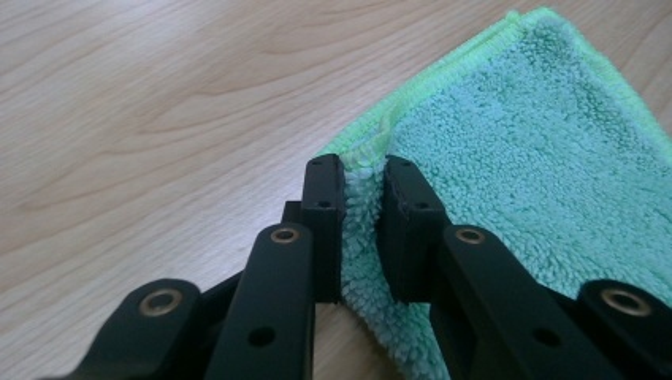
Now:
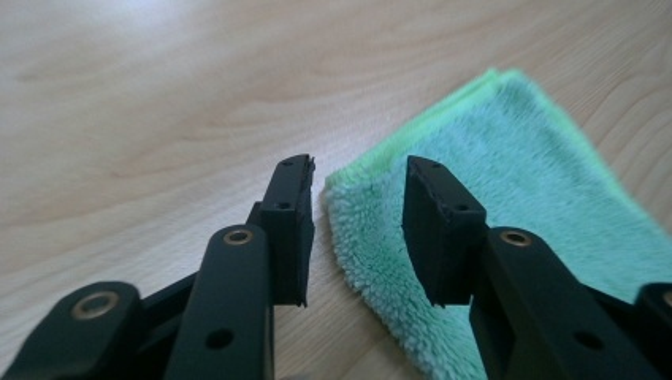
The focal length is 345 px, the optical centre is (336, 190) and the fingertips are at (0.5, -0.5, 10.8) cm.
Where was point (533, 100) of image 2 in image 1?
[567, 47]
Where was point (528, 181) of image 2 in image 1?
[557, 148]
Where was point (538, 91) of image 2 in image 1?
[574, 35]
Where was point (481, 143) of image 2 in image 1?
[496, 104]
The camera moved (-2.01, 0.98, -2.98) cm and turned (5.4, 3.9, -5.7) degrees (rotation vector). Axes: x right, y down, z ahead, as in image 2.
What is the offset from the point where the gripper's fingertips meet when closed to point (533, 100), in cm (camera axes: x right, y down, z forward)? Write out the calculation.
In image 1: (567, 47)
Lens distortion: small
With the camera's turn undone = (567, 47) rotated by (-5.4, -3.9, 5.7) degrees = (539, 109)
Shift in y = 109 − 100 = 9 px, too small to triangulate
Depth by eye ≈ 16.9 cm
Right of the camera = (x − centre x) × depth ÷ focal length = (533 − 336) × 16.9 ÷ 345 = 9.7 cm
Down from the camera = (y − centre y) × depth ÷ focal length = (100 − 190) × 16.9 ÷ 345 = -4.4 cm
Offset = (right, down, depth) − fingertips = (9.7, -4.4, 16.9) − (0.5, -0.5, 10.8) = (9.2, -3.9, 6.1) cm
Would closing now pinch that exact spot? no
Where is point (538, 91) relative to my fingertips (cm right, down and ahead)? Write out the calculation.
In image 1: (574, 35)
Lens distortion: small
With the camera's turn undone = (574, 35) rotated by (-5.4, -3.9, 5.7) degrees = (545, 99)
Shift in y = 99 − 91 = 8 px, too small to triangulate
Depth by eye ≈ 17.2 cm
Right of the camera = (x − centre x) × depth ÷ focal length = (538 − 336) × 17.2 ÷ 345 = 10.1 cm
Down from the camera = (y − centre y) × depth ÷ focal length = (91 − 190) × 17.2 ÷ 345 = -4.9 cm
Offset = (right, down, depth) − fingertips = (10.1, -4.9, 17.2) − (0.5, -0.5, 10.8) = (9.6, -4.4, 6.4) cm
Would closing now pinch that exact spot? no
